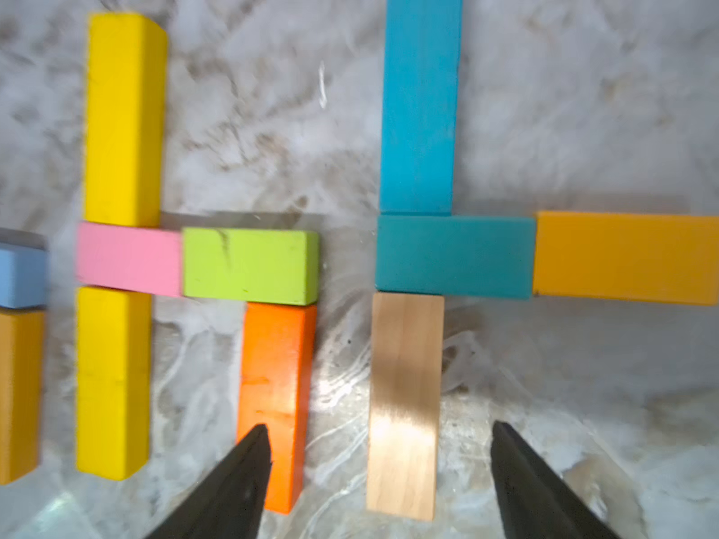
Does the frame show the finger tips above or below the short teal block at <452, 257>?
The finger tips appear below the short teal block at <452, 257> in the frame.
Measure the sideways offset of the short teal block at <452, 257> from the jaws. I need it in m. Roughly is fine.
0.03 meters right to line up with the short teal block at <452, 257>.
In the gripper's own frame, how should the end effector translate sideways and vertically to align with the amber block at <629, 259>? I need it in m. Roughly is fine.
The in-plane displacement from the gripper axis to the amber block at <629, 259> amounts to 0.09 meters right and 0.04 meters up.
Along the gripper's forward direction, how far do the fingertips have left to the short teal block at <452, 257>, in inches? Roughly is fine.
Roughly 2 inches.
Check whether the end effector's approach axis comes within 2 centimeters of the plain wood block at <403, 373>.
Yes
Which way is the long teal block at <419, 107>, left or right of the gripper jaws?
That's right.
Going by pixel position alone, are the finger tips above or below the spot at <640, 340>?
The finger tips appear below the spot at <640, 340> in the photo.
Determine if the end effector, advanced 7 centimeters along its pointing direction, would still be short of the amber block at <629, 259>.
No
